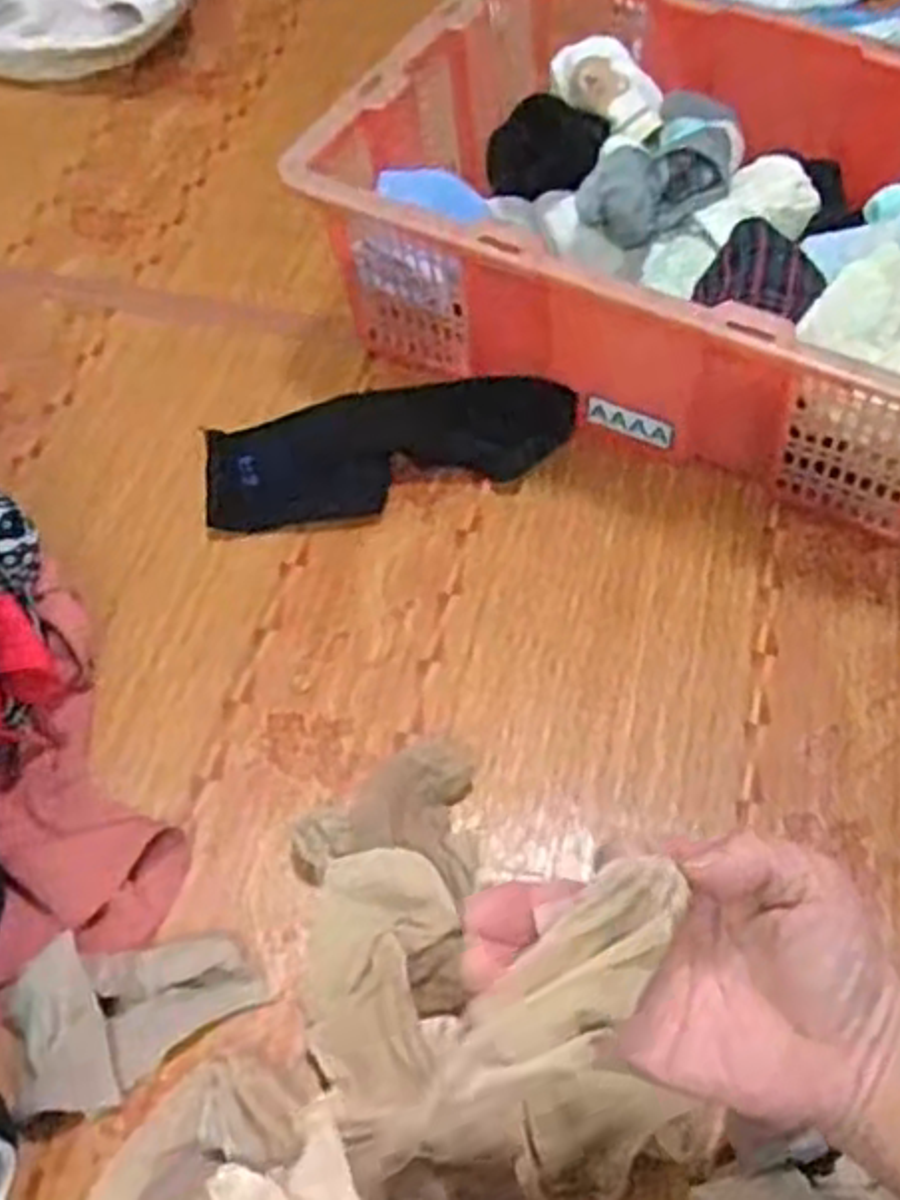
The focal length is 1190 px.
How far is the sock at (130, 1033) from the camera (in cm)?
57.4
